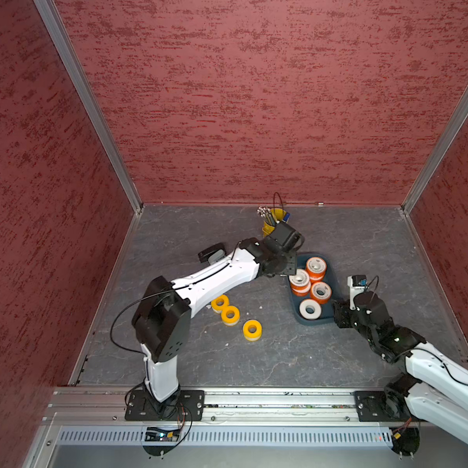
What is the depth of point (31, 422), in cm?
69.9
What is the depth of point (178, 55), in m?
0.807
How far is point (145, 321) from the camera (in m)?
0.494
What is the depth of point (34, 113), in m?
0.700
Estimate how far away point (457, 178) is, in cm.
96.4
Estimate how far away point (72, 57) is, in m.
0.793
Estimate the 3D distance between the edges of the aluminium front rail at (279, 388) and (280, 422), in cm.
8.0
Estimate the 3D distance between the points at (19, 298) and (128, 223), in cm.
58.3
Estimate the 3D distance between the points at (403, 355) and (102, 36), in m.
1.087
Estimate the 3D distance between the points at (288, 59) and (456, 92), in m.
0.549
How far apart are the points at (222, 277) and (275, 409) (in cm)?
46.6
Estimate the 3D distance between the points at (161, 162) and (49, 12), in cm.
50.6
